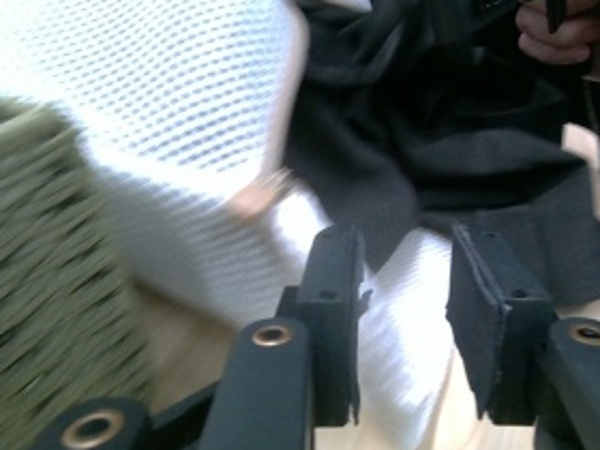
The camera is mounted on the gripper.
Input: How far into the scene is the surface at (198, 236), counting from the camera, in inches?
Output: 6.9
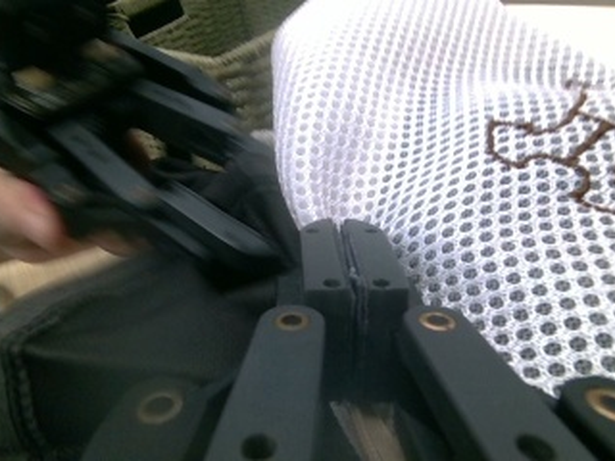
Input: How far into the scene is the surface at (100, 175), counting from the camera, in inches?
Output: 5.6
